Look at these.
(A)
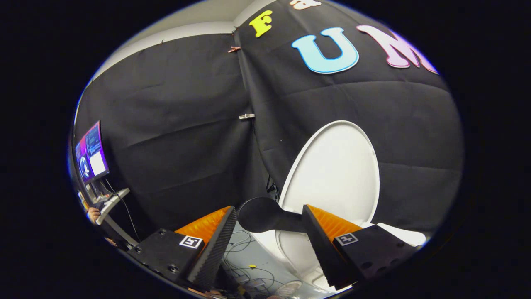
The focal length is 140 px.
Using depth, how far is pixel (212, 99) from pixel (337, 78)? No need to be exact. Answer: 91 centimetres
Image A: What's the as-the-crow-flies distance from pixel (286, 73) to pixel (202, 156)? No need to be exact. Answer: 92 centimetres
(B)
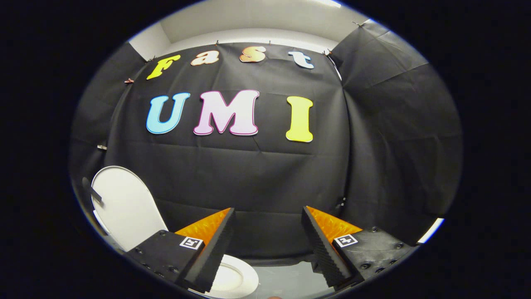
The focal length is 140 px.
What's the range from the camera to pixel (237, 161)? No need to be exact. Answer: 72 centimetres
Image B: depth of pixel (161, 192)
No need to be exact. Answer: 65 centimetres
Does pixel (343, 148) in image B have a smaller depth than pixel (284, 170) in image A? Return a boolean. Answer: True
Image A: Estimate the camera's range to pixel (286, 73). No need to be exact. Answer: 76 centimetres
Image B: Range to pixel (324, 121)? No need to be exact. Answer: 81 centimetres
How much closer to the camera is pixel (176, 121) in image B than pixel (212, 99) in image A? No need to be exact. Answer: 24 centimetres
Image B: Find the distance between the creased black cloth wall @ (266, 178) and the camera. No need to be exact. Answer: 72 centimetres
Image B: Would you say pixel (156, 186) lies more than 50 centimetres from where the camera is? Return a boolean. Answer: True
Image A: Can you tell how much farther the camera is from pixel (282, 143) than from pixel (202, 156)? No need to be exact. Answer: 18 centimetres
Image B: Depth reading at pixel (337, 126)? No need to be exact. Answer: 81 centimetres
